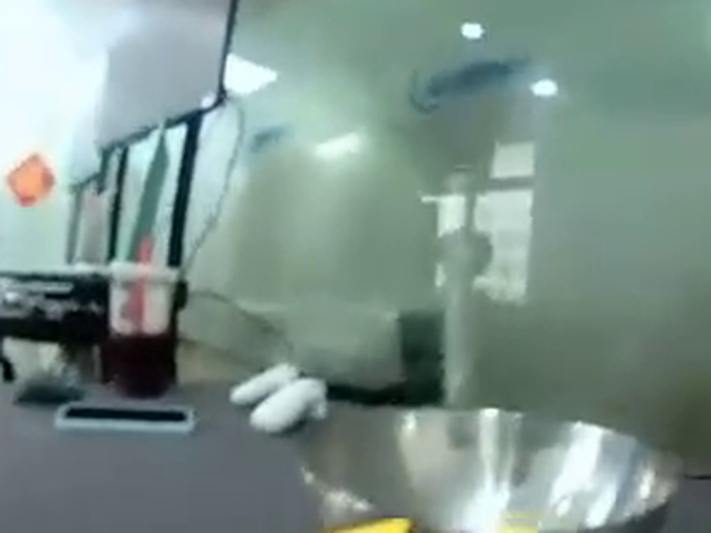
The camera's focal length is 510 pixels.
**Question:** the camera and the surface at <234, 169> more than 1 meter apart? Return JSON.
**Answer:** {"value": true}

**Question:** the camera and the surface at <252, 88> more than 1.1 meters apart? Return JSON.
**Answer:** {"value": true}

**Question:** the camera and the surface at <420, 305> more than 0.4 meters apart? Return JSON.
**Answer:** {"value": true}

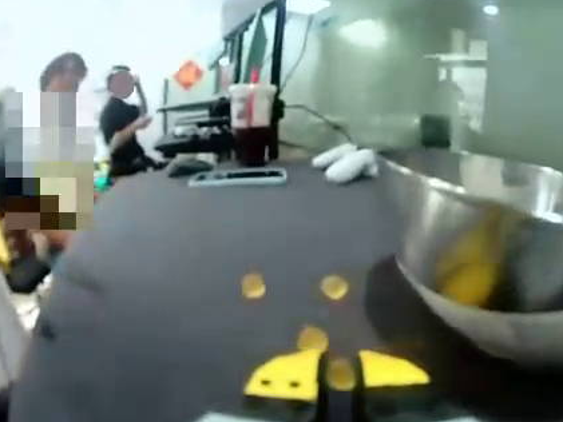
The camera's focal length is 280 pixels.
**Question:** the camera and the small yellow QQ candy near <340, 371> more than 0.2 meters apart? Return JSON.
**Answer:** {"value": false}

**Question:** the camera and the dark table near <155, 342> more than 0.06 meters apart? Return JSON.
**Answer:** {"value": true}

**Question:** the camera and the surface at <532, 167> more than 0.09 meters apart? Return JSON.
**Answer:** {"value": true}

